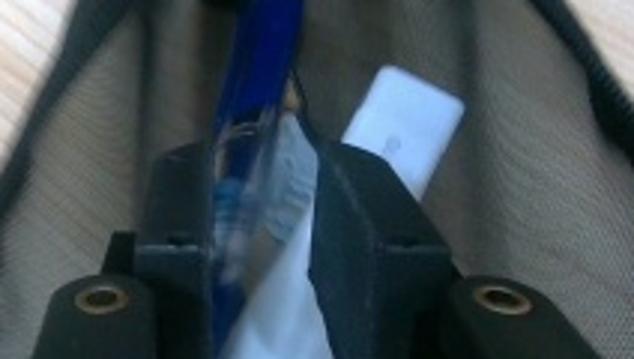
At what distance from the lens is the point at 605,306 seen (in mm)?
165

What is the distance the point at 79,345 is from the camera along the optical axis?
61 mm

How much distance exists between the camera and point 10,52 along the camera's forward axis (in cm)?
16.9

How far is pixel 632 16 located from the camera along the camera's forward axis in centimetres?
18.5

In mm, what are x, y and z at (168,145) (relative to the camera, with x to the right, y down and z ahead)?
(-39, -9, 166)

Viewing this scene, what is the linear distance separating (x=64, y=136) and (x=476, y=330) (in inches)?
5.08

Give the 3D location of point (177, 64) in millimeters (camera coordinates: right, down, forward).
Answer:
(-38, -31, 172)

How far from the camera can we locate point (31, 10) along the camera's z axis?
0.567 feet

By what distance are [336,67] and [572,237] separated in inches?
2.78

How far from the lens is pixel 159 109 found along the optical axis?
0.168 metres

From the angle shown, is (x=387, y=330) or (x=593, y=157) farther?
(x=593, y=157)

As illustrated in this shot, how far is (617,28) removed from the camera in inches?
7.23

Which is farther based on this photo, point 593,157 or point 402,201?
point 593,157

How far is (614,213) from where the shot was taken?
17.1cm

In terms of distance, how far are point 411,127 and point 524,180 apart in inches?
2.10

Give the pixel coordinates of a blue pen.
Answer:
(246, 154)

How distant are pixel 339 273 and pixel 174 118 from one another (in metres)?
0.093
